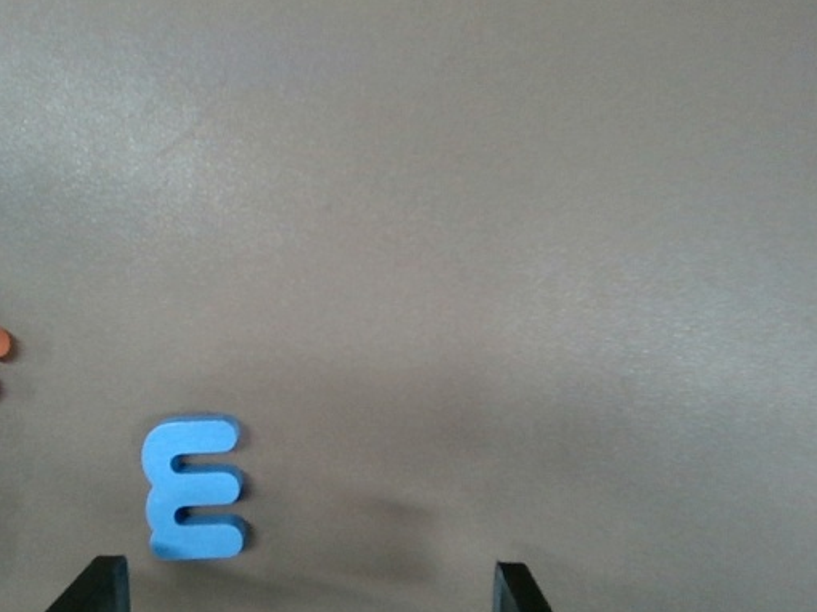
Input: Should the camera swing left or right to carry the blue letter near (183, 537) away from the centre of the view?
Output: Right.
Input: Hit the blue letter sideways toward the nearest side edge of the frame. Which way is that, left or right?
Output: Left.
